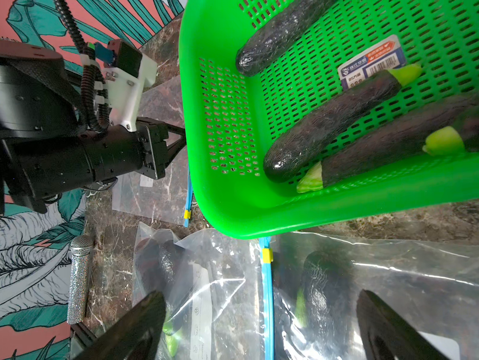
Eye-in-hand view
Operator: Which vertical rule-of-thirds line is the green basket at (x=478, y=45) nearer to: right or left?
Robot: right
Operator: Is the strip of image to the left of the green basket at (x=478, y=45) narrower than the strip to its right?
Robot: no
